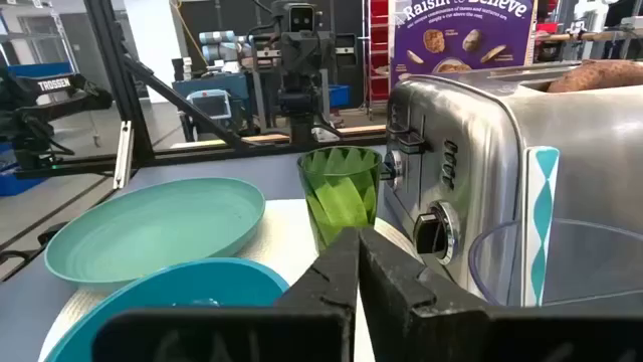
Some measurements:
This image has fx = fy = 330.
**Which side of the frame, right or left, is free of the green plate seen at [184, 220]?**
Right

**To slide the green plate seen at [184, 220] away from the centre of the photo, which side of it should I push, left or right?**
Right

